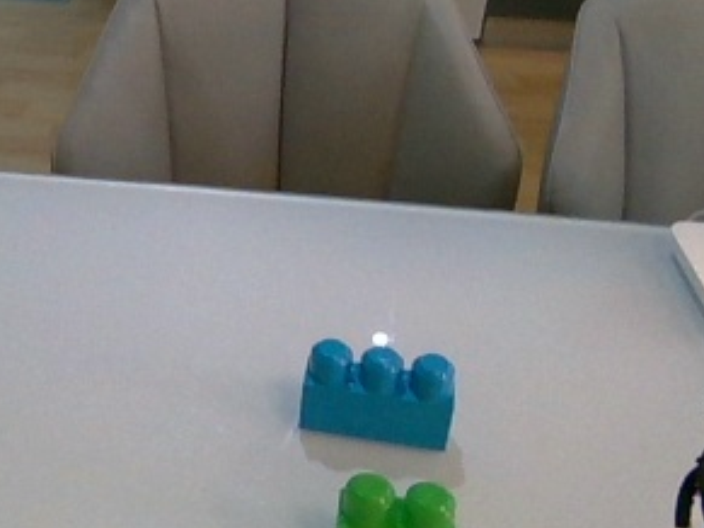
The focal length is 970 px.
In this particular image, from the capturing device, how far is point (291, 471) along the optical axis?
0.603m

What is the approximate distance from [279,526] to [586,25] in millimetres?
655

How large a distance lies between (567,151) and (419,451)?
45.9 cm

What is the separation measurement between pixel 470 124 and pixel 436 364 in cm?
43.5

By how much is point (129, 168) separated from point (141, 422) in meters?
0.420

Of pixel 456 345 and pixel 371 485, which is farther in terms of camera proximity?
pixel 456 345

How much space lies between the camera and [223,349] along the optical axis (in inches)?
27.66

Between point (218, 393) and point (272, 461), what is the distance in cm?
7.3

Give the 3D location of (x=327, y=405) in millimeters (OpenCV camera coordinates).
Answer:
(-17, 89, 617)

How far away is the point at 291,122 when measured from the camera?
1.045 meters

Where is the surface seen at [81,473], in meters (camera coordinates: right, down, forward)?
(-0.168, 0.130, 0.583)

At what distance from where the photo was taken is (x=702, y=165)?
103.8cm

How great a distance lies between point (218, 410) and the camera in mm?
644

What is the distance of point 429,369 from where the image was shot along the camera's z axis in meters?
0.609

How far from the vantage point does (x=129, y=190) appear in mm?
898

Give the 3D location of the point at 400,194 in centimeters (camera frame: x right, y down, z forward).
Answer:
(4.9, -7.4, 105.2)

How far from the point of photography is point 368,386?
609 millimetres

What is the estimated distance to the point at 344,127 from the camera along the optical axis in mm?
1043

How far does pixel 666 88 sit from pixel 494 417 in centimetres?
49.8
